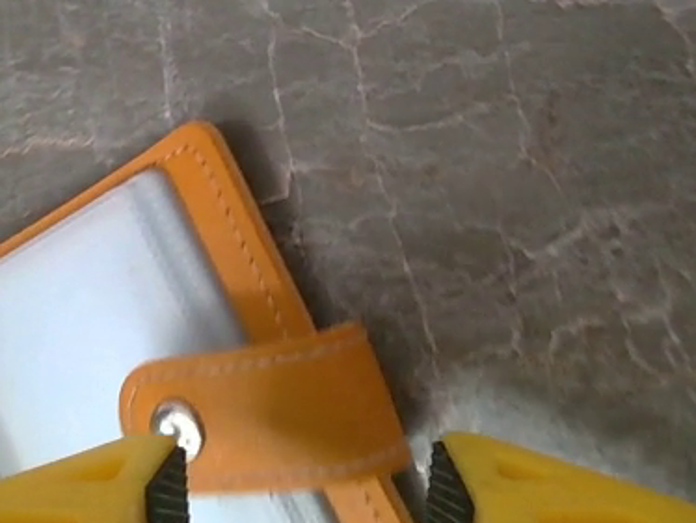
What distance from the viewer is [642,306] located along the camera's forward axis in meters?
0.102

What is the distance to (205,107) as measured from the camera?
121mm

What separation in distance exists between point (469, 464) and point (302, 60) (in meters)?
0.065

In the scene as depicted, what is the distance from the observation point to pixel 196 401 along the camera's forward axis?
0.109 m

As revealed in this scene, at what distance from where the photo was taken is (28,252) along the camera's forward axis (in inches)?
5.13

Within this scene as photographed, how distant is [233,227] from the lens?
4.51 inches

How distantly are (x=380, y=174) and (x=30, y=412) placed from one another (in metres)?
0.082

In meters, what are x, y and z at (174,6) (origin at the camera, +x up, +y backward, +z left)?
(0.043, -0.119, 0.030)

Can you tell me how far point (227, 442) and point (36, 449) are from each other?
0.174ft

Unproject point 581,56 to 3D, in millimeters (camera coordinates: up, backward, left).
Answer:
(28, -98, -31)

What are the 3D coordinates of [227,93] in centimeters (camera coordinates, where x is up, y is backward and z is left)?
(2.8, -11.9, 2.0)

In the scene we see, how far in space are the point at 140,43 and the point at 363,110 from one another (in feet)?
0.143

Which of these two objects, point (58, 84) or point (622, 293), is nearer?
point (622, 293)

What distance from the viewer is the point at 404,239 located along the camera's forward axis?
4.44 inches

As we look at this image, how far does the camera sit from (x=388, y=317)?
11.6cm

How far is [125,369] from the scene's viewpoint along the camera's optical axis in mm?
127

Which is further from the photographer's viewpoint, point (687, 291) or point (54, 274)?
point (54, 274)

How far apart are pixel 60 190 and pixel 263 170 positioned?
45 millimetres

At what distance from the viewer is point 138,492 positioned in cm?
7.5
